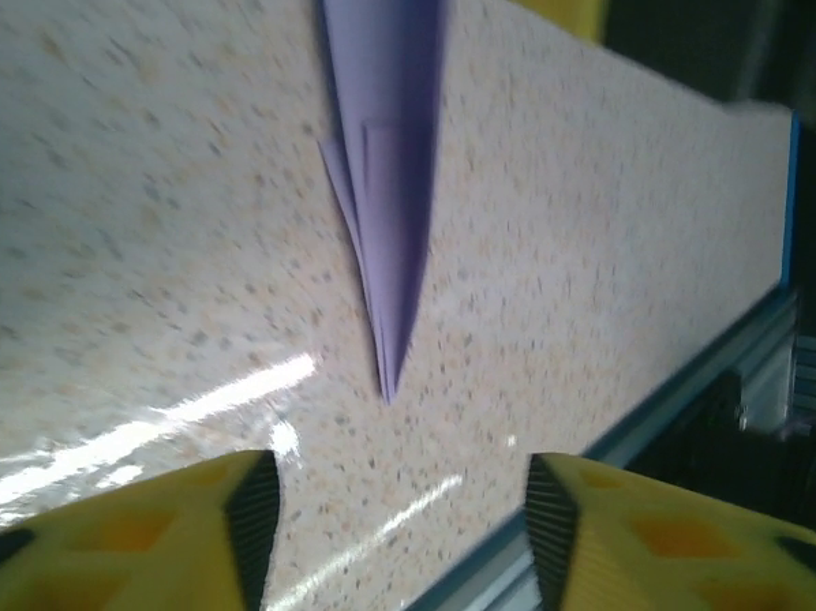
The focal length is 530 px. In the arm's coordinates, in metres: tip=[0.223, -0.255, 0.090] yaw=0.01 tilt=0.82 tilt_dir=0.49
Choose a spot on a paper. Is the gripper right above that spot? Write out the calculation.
Paper: pixel (384, 3)
Going straight down, the gripper lands at: (211, 376)
Error right in the picture ~ 0.063 m
Error up in the picture ~ 0.116 m
Picture right, in the arm's axes = (cos(yaw), sin(yaw)) = (cos(0.01), sin(0.01)) = (1.000, 0.010)
Picture up, in the arm's axes = (-sin(yaw), cos(yaw)) = (-0.010, 1.000)
Move = error right * picture right + error up * picture up = 0.063 * (1.000, 0.010) + 0.116 * (-0.010, 1.000) = (0.062, 0.117) m
Target = tip + move = (0.223, -0.255) + (0.062, 0.117) = (0.285, -0.138) m
Distance to move = sqrt(0.062**2 + 0.117**2) = 0.132 m
Lined up (within 0.02 m)? 0.132 >= 0.02, so no
